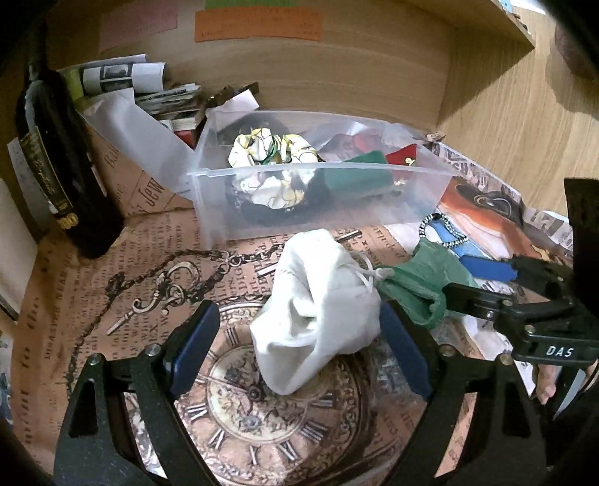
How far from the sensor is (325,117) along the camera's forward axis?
27.7cm

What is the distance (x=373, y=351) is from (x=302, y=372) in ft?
0.167

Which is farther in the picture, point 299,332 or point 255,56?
point 255,56

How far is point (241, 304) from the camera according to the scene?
0.518ft

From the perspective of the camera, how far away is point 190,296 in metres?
0.157

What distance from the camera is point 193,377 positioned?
0.070m

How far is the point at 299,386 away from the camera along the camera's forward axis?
0.348 ft

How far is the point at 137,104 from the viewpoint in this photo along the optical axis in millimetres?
178

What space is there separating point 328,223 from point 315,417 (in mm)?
160

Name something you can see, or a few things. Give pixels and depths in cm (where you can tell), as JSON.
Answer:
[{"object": "green pouch", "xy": [423, 283], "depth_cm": 12.5}, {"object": "clock-printed paper", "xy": [261, 411], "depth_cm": 9.9}, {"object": "white drawstring pouch", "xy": [318, 310], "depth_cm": 10.9}, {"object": "floral scrunchie", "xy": [273, 157], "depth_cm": 20.3}, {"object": "clear plastic bin", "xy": [318, 202]}]

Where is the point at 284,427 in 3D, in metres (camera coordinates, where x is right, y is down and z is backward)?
(-0.008, 0.099, -0.093)

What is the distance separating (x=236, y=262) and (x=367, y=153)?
161 millimetres

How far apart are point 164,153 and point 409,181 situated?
0.265m

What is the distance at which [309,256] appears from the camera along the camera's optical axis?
0.464ft

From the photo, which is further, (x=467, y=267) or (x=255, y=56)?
(x=255, y=56)

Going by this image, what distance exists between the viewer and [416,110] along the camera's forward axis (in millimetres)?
404

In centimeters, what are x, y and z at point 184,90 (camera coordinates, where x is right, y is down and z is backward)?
(-14.1, -18.5, -21.2)
